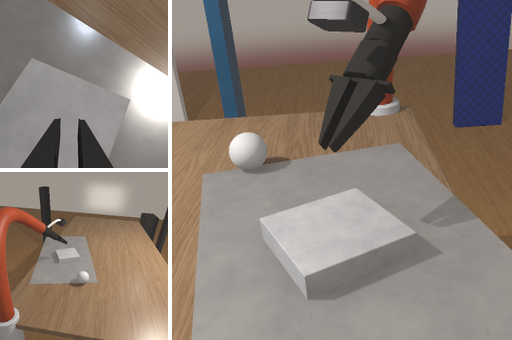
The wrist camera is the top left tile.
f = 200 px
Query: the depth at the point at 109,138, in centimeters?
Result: 22.4
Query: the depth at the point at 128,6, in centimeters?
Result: 36.6
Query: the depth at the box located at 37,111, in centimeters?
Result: 23.1
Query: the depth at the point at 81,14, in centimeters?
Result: 35.0
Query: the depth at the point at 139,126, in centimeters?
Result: 26.6
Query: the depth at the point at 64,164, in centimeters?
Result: 20.8
